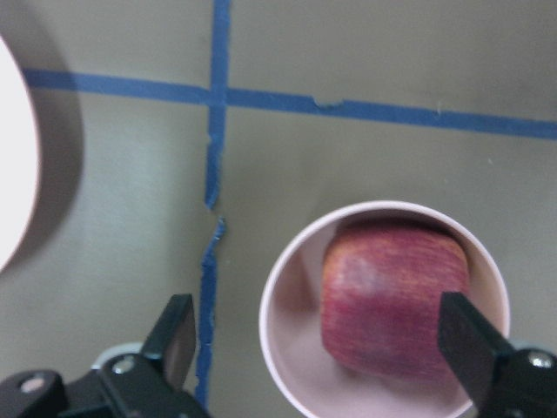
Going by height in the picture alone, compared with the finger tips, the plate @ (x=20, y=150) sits higher.
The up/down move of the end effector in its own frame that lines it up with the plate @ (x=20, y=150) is 2.2 inches up.
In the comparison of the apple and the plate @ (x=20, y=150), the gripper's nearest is the apple.
